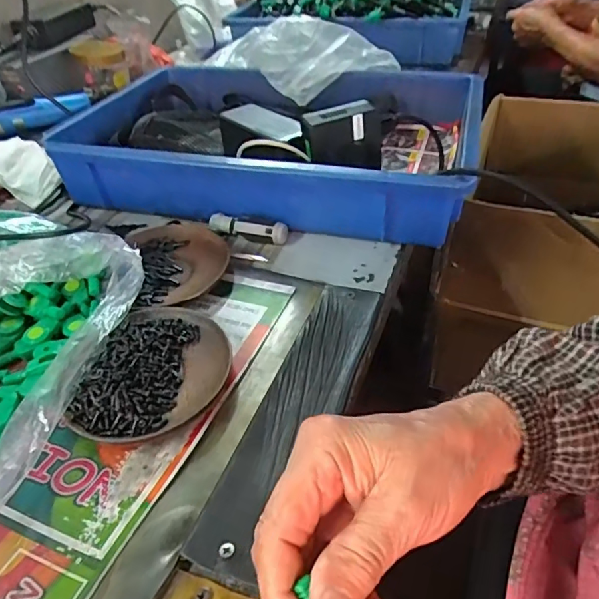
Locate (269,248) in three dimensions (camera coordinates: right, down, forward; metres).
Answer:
(-0.029, -0.049, 0.473)

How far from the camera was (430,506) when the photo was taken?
193 mm

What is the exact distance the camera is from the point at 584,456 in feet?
0.816

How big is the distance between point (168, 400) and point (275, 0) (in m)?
1.095

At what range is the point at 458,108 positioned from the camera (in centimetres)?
64.8

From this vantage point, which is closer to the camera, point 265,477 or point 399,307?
point 265,477

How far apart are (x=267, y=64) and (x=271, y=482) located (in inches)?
23.34

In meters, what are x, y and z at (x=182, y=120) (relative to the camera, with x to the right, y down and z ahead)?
(-0.159, -0.241, 0.668)

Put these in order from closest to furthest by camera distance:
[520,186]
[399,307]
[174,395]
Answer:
[174,395], [520,186], [399,307]

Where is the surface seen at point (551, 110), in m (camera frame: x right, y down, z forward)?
(0.434, -0.325, 0.852)

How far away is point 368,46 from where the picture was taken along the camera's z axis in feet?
2.150

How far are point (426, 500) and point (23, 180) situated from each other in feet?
1.888

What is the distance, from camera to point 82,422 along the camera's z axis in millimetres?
306

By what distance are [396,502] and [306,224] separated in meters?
0.328

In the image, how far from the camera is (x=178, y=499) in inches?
10.89

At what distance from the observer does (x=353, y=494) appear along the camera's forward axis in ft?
0.651

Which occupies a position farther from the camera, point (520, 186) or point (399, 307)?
point (399, 307)

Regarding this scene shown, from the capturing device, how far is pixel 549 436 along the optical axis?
0.246 meters

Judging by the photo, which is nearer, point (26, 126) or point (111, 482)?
point (111, 482)

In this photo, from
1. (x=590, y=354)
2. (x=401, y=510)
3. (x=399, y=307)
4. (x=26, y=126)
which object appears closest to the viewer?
(x=401, y=510)

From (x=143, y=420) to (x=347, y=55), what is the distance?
1.794 feet

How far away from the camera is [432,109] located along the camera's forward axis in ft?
2.163
